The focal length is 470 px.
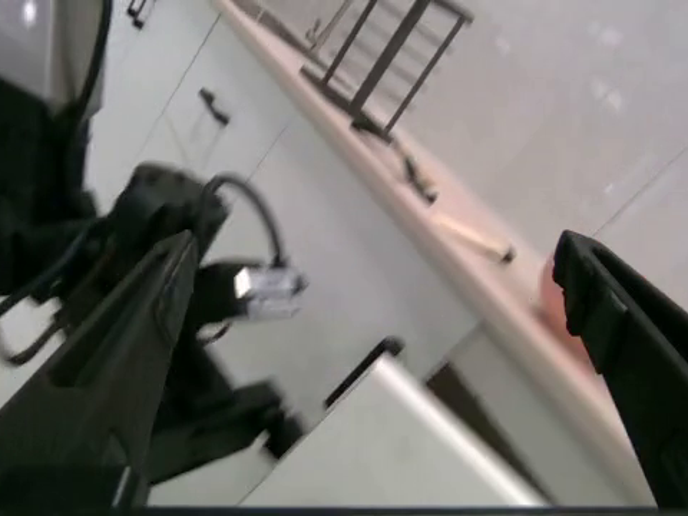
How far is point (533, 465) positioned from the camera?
332 mm

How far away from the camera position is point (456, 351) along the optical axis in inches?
15.59

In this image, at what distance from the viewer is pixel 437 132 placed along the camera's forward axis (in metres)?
1.242

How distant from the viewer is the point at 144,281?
9.9cm

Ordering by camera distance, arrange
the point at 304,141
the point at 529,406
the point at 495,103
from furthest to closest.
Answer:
the point at 495,103 > the point at 304,141 > the point at 529,406

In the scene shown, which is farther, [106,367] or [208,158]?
[208,158]

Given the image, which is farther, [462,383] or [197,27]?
[197,27]

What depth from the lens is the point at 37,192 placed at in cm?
29.0

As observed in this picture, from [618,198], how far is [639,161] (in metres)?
0.081

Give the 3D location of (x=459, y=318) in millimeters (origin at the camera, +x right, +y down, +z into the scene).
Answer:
(99, 52, 400)

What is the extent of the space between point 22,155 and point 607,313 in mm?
319

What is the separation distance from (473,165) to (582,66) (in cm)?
31.1

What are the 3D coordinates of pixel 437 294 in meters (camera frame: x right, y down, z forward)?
(0.084, 0.033, 0.420)

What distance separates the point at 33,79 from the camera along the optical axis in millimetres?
268

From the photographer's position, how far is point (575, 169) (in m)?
0.970

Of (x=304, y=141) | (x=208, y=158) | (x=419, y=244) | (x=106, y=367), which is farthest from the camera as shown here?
(x=208, y=158)

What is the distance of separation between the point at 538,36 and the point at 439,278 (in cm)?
95.6

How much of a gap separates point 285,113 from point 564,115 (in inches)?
26.60

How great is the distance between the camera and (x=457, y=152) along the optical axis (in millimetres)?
1184

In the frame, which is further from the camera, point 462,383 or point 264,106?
point 264,106

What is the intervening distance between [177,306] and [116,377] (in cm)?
3.0

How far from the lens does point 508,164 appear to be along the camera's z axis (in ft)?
3.545

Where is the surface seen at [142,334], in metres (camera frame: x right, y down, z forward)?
(-0.038, 0.014, 0.087)
